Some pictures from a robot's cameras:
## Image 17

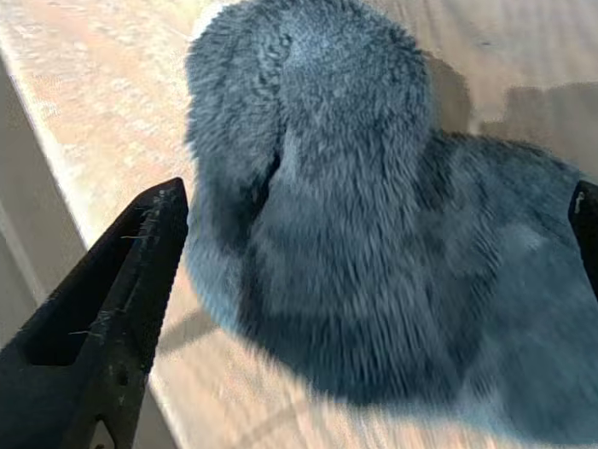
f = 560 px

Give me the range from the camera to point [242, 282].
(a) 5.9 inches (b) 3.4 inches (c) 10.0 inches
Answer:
(a) 5.9 inches
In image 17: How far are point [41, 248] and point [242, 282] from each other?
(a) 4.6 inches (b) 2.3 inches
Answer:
(a) 4.6 inches
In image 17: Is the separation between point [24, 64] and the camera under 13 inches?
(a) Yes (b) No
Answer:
(a) Yes
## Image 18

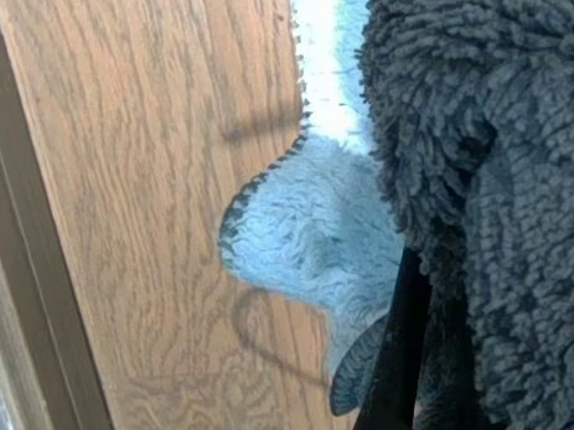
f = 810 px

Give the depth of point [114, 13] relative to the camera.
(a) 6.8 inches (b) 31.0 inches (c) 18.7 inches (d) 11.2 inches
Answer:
(c) 18.7 inches
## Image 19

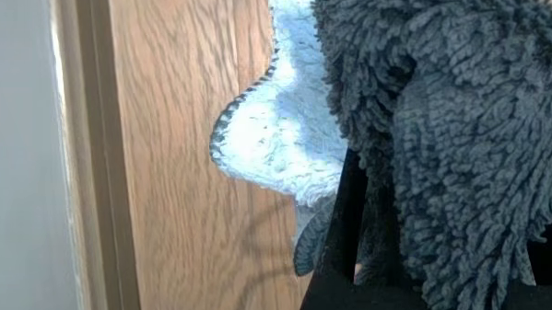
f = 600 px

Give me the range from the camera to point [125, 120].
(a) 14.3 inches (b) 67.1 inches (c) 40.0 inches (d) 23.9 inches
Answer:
(d) 23.9 inches
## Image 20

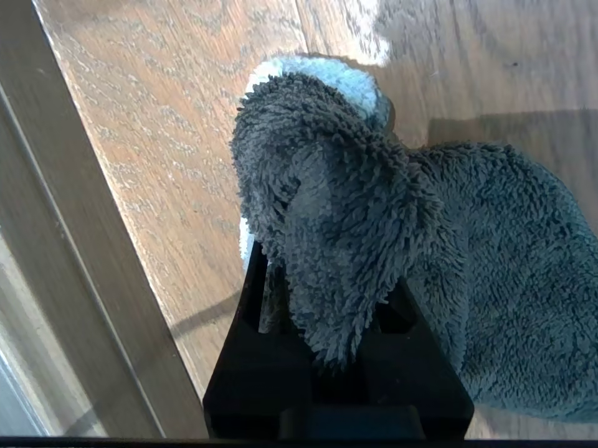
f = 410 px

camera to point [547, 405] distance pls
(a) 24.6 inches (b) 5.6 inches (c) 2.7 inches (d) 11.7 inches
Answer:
(b) 5.6 inches
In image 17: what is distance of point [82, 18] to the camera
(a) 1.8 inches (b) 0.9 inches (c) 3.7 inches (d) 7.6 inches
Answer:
(d) 7.6 inches
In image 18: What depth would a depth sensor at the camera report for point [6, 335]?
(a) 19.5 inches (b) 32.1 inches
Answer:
(a) 19.5 inches
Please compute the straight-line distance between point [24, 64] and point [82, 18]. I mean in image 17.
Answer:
1.3 inches
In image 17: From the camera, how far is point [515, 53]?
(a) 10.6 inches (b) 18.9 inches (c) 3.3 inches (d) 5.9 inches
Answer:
(d) 5.9 inches
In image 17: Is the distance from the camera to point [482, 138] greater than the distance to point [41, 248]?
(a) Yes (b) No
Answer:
(b) No
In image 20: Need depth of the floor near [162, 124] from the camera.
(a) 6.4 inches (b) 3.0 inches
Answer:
(a) 6.4 inches
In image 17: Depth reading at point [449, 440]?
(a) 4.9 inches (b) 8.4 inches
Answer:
(b) 8.4 inches
